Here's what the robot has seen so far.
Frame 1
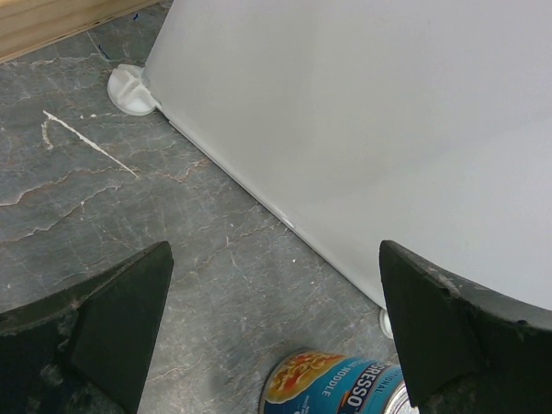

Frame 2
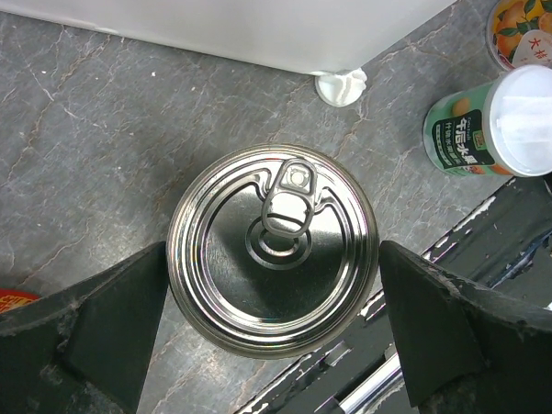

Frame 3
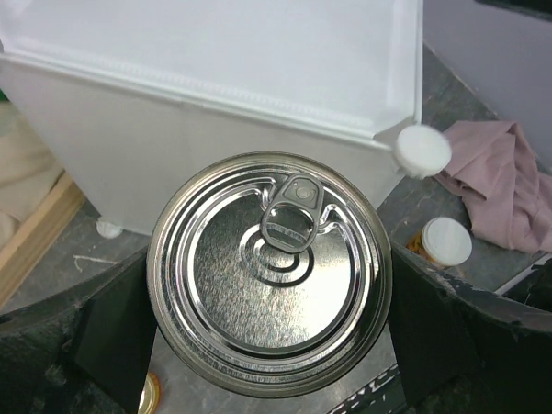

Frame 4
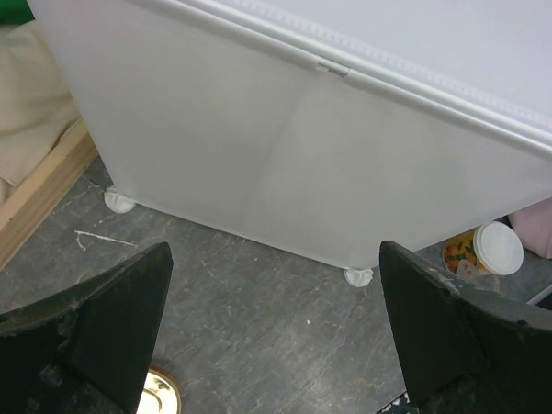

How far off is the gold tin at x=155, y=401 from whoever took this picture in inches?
13.6 inches
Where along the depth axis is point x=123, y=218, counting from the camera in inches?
16.4 inches
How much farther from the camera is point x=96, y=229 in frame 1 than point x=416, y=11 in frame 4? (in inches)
1.6 inches
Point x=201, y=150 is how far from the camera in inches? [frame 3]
10.9 inches
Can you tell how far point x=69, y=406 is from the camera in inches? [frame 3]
3.2 inches
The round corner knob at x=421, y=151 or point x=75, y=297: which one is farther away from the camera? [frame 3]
the round corner knob at x=421, y=151
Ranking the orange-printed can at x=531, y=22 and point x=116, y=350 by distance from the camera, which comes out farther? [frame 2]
the orange-printed can at x=531, y=22
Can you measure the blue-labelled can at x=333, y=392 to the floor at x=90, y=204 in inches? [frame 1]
7.4 inches
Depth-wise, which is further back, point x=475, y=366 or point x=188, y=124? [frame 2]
point x=188, y=124
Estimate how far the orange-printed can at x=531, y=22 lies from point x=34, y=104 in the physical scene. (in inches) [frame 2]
13.2 inches
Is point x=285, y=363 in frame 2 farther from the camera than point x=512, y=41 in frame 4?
yes
